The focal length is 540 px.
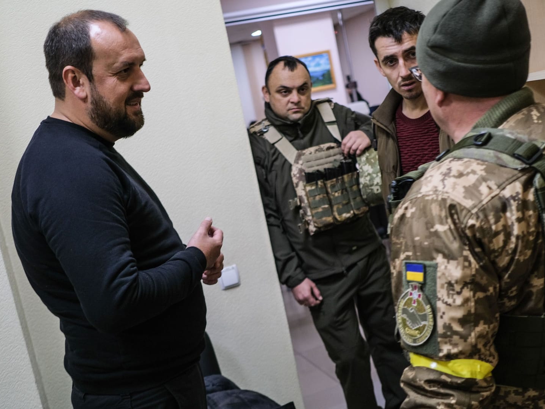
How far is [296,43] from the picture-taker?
5157mm

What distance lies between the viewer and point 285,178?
234 cm

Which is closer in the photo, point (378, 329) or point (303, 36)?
point (378, 329)

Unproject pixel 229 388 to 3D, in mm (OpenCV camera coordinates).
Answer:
(-161, 694, 2036)

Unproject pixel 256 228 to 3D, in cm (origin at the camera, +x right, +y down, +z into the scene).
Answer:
(-7, 10, 228)

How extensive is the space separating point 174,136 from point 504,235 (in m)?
1.51

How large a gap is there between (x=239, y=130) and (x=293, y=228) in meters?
0.49

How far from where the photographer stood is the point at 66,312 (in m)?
1.24

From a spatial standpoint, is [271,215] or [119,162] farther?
[271,215]

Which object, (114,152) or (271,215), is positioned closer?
(114,152)

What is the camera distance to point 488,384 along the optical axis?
942 mm

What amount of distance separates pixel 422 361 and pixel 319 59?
457 centimetres

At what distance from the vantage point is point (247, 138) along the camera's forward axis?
88.0 inches

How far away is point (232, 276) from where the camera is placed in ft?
7.37

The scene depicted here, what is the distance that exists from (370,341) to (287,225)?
674 millimetres

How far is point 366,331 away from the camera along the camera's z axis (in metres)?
2.49

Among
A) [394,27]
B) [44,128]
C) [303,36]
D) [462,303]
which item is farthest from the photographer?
[303,36]

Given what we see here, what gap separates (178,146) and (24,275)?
75cm

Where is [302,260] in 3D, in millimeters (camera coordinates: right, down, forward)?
(136, 250, 2391)

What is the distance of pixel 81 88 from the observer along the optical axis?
1232 millimetres

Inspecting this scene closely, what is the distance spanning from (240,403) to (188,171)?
912mm

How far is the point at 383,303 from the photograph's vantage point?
7.89 ft

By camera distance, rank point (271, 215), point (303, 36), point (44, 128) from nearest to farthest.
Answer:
point (44, 128) → point (271, 215) → point (303, 36)
